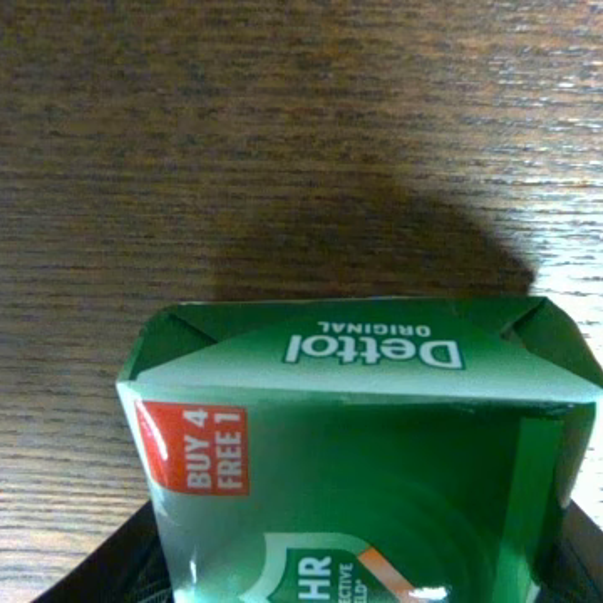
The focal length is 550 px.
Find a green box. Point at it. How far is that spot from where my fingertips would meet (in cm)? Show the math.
Where the fingertips would meet: at (332, 499), depth ≈ 9.5 cm
Green box: at (362, 427), depth ≈ 5.7 cm
Forward = object depth − fingertip depth = 5.7 − 9.5 = -3.8 cm
Right of the fingertips ≈ 0.3 cm
Down from the fingertips ≈ -2.1 cm
Straight-line distance = √(forward² + right² + down²) = √((-3.8)² + 0.3² + (-2.1)²) = 4.4 cm
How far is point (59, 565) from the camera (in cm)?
10.9
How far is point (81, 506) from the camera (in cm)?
10.2
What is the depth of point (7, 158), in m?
0.075
